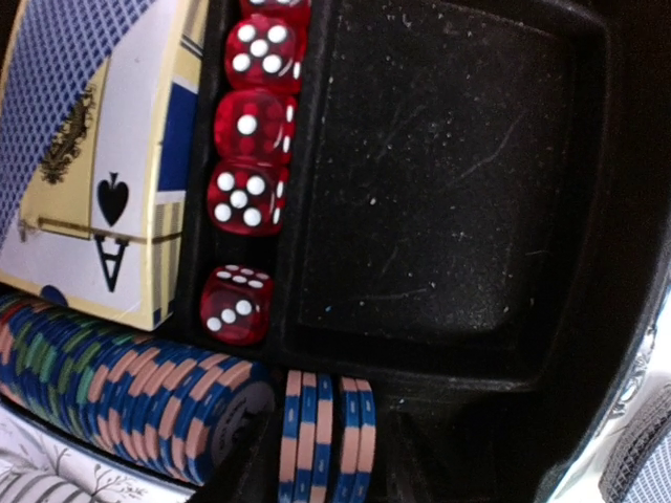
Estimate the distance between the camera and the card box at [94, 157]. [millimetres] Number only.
67

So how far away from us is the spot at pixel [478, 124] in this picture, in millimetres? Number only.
80

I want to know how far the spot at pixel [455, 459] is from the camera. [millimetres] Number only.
95

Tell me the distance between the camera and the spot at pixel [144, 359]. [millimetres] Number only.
77

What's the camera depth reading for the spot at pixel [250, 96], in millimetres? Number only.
70

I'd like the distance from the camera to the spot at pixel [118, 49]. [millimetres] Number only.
62

